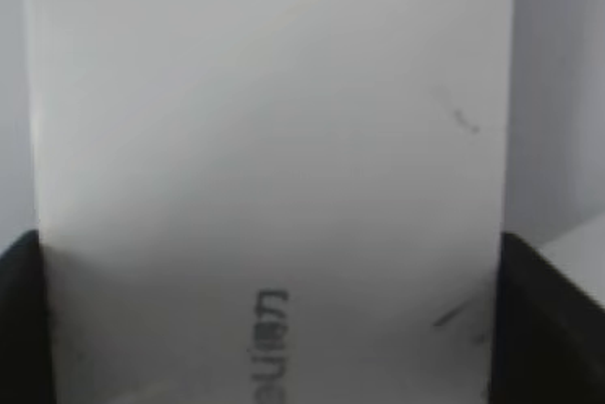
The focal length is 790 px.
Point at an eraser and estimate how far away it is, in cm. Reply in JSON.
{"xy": [270, 128], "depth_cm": 10.1}
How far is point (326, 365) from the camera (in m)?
0.108
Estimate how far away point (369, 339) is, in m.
0.107
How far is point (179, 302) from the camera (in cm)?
10.6
